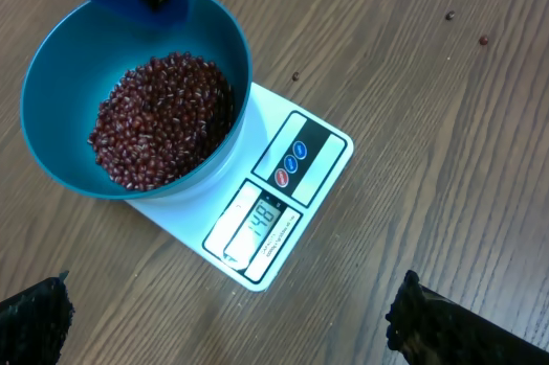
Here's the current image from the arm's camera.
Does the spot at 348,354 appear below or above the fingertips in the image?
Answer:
Below
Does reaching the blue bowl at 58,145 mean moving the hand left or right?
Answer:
Left
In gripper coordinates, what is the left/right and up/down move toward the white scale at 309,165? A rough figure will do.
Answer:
Right 6 centimeters, then down 4 centimeters
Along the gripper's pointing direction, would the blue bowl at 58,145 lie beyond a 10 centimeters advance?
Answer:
Yep
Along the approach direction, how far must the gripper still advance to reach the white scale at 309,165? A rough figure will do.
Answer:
About 19 centimeters
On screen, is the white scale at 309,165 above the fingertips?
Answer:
Yep
